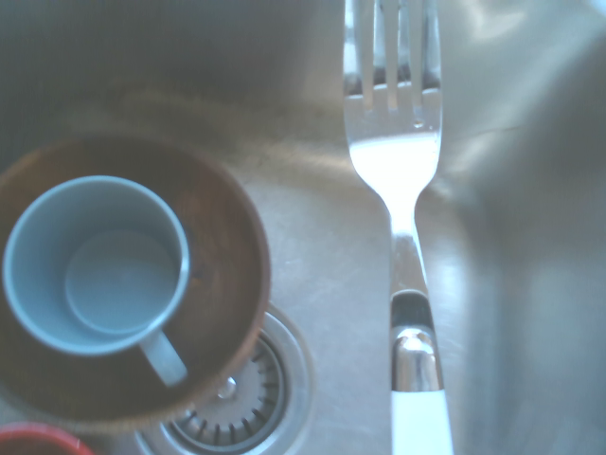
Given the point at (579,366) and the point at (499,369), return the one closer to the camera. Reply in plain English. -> In the comparison between the point at (579,366) and the point at (499,369), the closer to the camera is the point at (579,366).
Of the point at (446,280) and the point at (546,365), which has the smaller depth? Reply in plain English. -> Of the point at (546,365) and the point at (446,280), the one nearer the lens is the point at (546,365).
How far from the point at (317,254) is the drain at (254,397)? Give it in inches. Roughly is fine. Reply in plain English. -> The direct distance between the drain at (254,397) and the point at (317,254) works out to 4 inches.
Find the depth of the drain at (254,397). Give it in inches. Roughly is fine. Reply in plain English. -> The estimated depth of the drain at (254,397) from the camera is 14 inches.
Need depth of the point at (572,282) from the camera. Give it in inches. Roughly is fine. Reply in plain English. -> The distance between the lens and the point at (572,282) is 13 inches.
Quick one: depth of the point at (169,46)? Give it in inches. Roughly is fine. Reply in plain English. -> The z-distance from the camera to the point at (169,46) is 14 inches.
